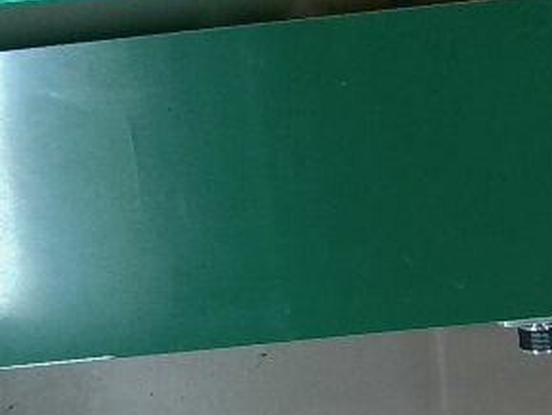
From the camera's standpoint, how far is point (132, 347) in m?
0.430

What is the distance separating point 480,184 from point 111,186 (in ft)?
0.561

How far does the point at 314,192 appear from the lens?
411mm

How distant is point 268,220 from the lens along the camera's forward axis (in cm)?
41.5

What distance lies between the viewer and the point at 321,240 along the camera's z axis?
41.4 centimetres

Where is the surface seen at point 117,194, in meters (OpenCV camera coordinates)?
(-0.073, -0.006, 0.420)

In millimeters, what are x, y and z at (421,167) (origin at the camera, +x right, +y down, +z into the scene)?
(67, -19, 404)

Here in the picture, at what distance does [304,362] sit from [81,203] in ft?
0.522

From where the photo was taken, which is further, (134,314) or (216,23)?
(216,23)

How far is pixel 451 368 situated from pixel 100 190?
8.56 inches

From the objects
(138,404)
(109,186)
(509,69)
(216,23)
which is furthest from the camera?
(138,404)

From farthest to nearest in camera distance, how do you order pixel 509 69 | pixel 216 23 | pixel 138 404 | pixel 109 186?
pixel 138 404 → pixel 216 23 → pixel 109 186 → pixel 509 69

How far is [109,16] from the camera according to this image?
0.478 m

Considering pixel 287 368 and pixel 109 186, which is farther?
pixel 287 368

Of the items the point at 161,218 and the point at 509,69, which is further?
the point at 161,218

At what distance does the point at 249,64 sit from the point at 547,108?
0.138 meters

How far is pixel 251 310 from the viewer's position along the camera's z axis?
422mm

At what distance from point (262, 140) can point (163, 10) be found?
113 millimetres

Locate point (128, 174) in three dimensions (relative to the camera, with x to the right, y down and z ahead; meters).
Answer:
(-0.068, -0.015, 0.418)

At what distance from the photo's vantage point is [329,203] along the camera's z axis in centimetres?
41.1

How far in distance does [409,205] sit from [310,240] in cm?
4.9

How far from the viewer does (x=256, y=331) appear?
0.423 m

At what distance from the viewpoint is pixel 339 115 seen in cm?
40.4
